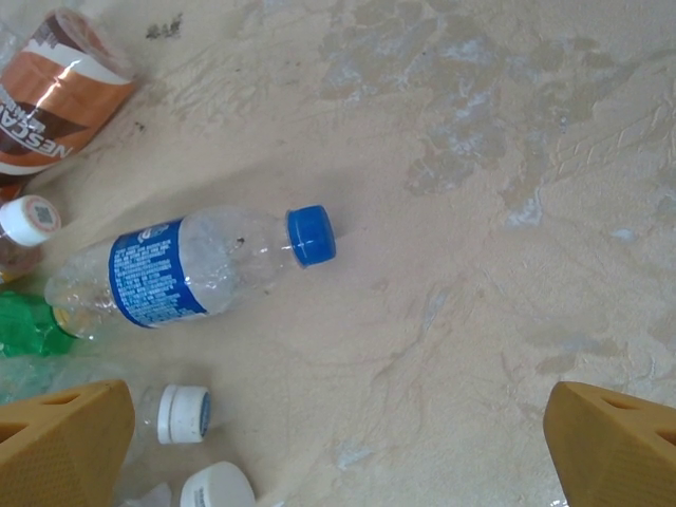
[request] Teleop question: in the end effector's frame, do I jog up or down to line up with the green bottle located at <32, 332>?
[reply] down
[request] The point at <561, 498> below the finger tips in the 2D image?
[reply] Yes
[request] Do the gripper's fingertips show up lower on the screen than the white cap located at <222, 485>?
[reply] No
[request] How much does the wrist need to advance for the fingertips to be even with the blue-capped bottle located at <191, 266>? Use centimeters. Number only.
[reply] 11.0
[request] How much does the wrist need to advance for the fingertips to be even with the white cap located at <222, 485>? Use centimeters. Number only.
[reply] 6.5
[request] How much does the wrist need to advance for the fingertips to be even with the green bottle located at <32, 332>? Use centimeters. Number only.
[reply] 13.6
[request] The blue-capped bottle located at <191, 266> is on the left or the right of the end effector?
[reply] left
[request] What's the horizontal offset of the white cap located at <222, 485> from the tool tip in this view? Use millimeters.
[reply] 59 left
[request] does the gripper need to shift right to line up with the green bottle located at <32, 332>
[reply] No
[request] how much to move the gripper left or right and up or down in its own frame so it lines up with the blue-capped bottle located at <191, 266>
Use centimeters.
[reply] 7.3 left, 2.7 down
